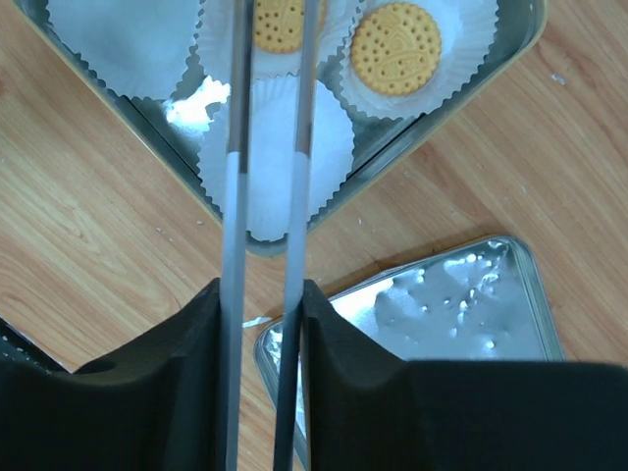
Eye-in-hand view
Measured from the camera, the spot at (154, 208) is 25.2 centimeters away.
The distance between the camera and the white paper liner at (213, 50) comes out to 21.4 centimeters.
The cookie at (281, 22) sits 22.0 centimeters from the camera.
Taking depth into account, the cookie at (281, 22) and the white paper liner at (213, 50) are 3.9 centimeters apart.
